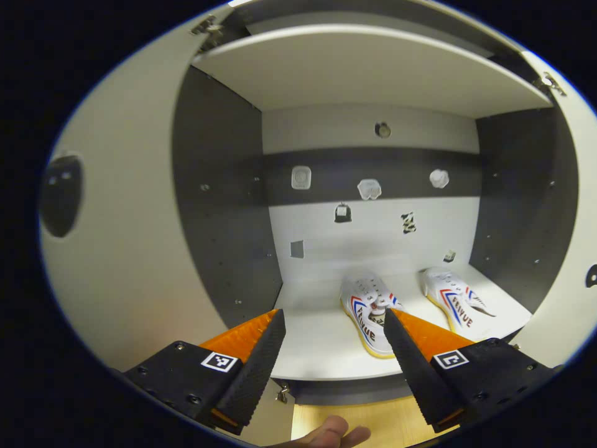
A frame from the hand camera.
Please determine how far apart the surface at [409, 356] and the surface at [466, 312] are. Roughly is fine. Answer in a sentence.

My estimate is 9 inches.

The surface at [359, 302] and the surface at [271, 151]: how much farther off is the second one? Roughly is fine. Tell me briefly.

By about 4 inches.

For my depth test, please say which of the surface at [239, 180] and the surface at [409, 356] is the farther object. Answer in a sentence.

It's the surface at [239, 180].

